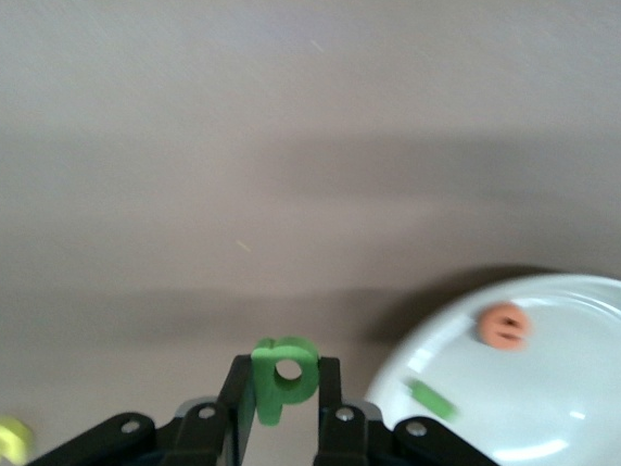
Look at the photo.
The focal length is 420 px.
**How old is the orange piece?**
I can't tell its age from a photo.

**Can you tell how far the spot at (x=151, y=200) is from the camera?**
Approximately 215 mm.

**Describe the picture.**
A black gripper holds a green piece with a round hole above a pale surface, beside a white dish with an orange piece and a green piece on it, and something yellow is at the left edge.

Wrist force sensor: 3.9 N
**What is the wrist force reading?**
3.9 N

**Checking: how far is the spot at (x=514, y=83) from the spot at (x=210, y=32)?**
It's about 145 mm.

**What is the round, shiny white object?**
A plate or shallow dish

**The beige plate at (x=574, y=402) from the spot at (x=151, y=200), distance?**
The distance is about 270 mm.

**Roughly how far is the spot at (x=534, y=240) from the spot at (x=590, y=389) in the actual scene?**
Around 103 mm, point to point.

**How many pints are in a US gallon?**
There are 8 US pints in a US gallon.

